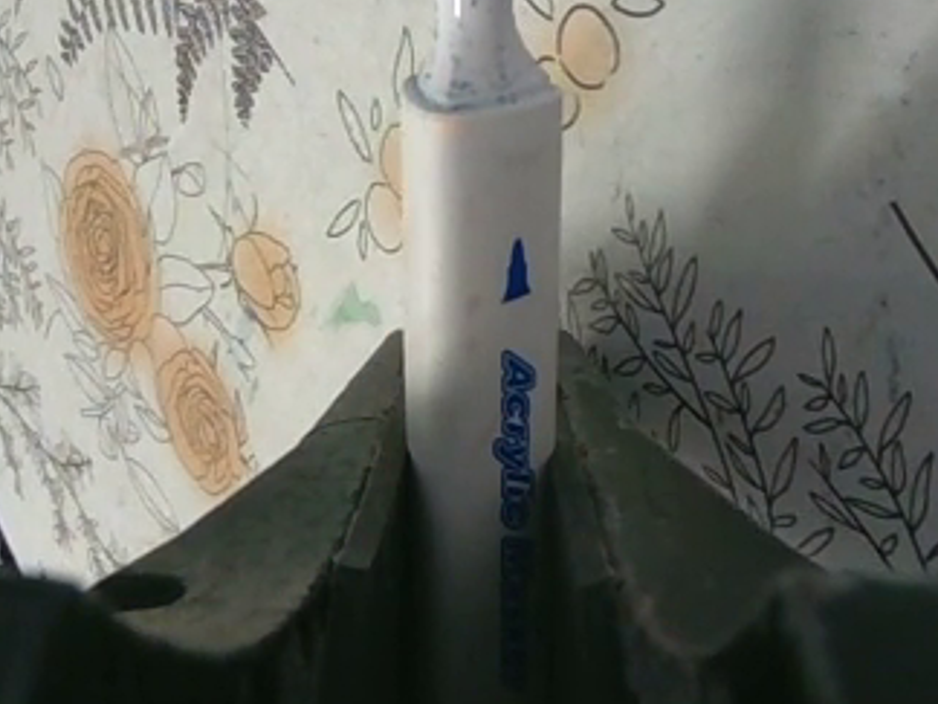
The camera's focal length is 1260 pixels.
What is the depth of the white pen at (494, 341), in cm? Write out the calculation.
Actual size ≈ 1.1 cm
Opposite edges: (406, 341), (554, 341)
Apparent size = 554 - 406 = 148 px
Depth = focal length × actual size / apparent size = 1260 × 1.1 / 148 = 9.4 cm
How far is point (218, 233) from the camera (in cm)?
20.9
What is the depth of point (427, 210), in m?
0.09
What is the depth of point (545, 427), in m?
0.10
